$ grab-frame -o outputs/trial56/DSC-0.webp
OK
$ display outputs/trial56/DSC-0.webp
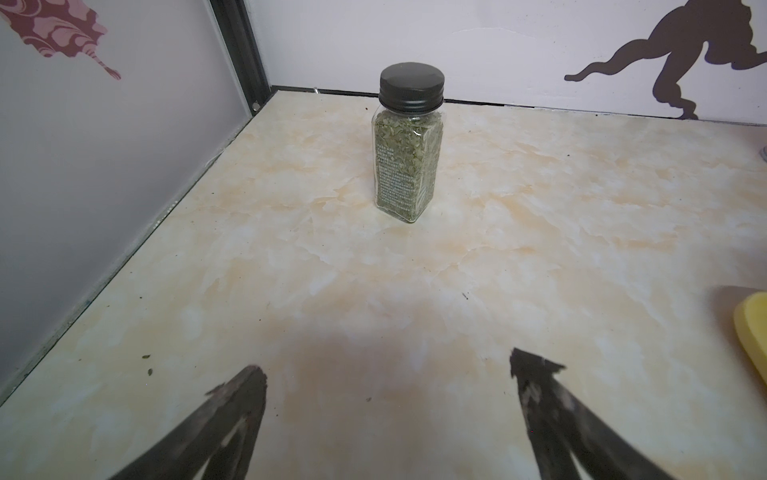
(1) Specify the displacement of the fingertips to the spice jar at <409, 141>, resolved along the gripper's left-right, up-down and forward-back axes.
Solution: 1.6 cm right, 5.6 cm up and 12.4 cm forward
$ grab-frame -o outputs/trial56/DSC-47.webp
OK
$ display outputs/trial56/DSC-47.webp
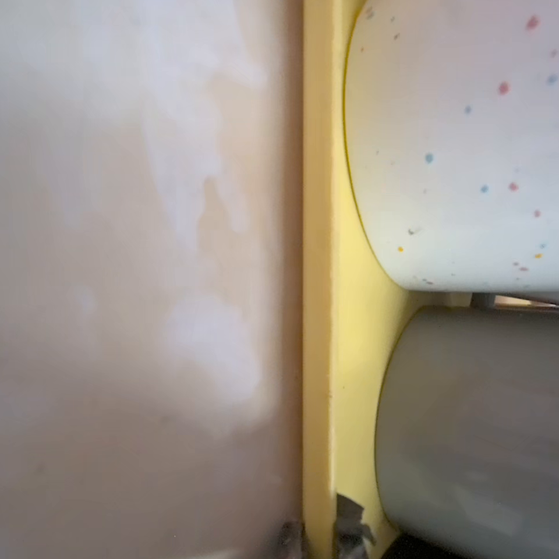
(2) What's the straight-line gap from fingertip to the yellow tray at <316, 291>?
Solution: ~5.7 cm
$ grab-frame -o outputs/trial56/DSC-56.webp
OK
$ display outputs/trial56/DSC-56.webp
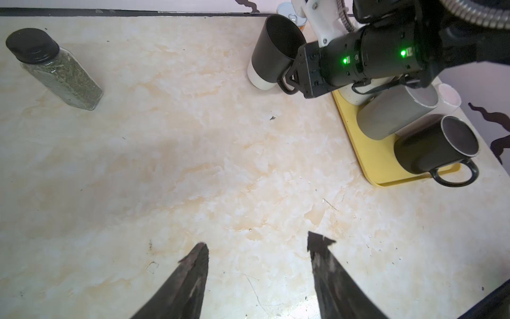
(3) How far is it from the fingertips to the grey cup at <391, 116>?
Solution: ~37.5 cm
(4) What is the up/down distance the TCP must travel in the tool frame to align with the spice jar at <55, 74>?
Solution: 6.7 cm up
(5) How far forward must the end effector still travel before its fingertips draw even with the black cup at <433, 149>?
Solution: ~23.2 cm
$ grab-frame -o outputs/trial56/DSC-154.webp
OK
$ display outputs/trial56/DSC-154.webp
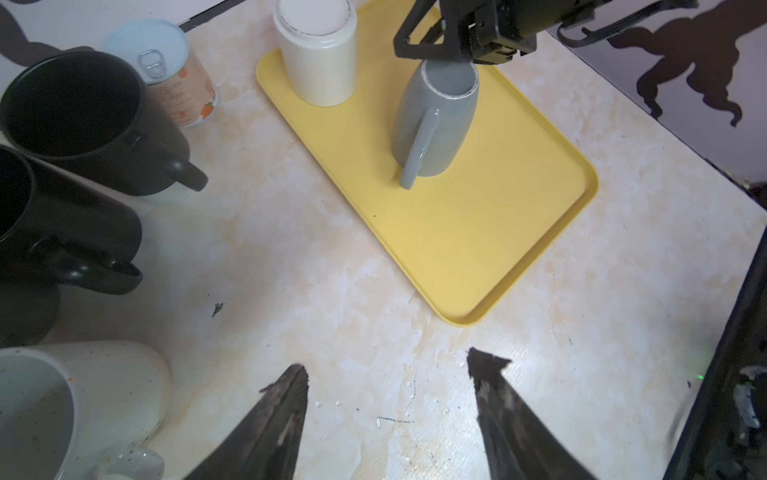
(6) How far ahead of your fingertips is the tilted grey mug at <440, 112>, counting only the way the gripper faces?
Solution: ~19.5 cm
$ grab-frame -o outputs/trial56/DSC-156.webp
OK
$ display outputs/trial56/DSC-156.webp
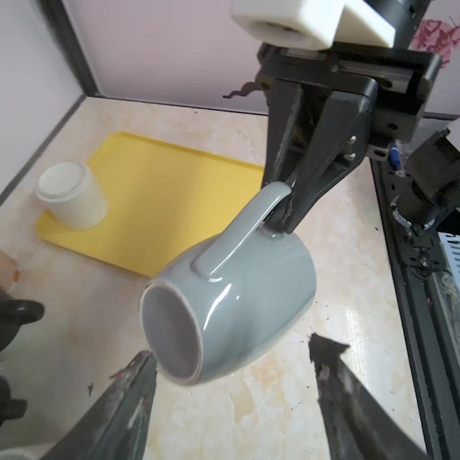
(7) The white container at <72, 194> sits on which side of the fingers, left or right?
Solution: left
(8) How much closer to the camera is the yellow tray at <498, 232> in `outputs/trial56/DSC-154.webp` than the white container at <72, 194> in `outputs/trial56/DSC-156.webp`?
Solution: 8.3 cm
